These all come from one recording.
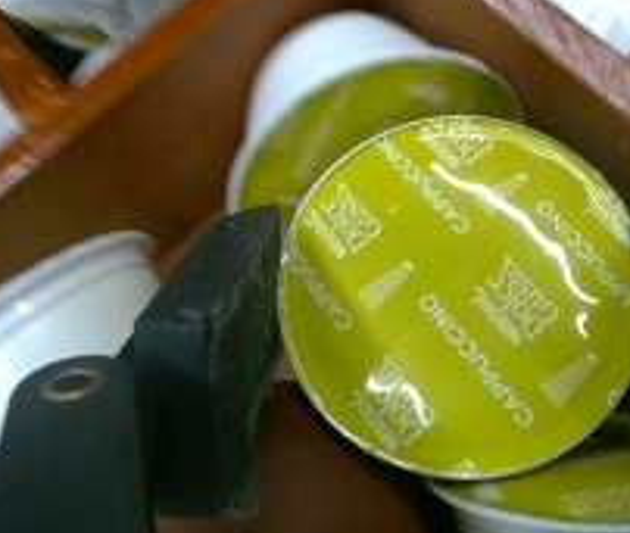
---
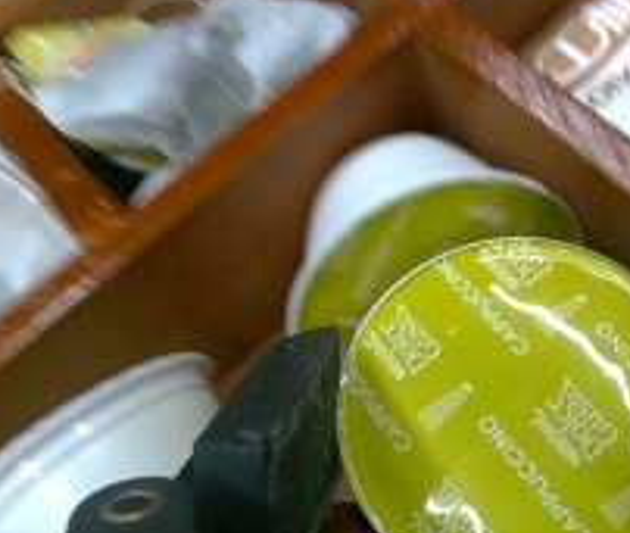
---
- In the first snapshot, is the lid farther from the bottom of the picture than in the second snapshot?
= yes
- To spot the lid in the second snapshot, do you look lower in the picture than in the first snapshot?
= yes
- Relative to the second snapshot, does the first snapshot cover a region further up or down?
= down
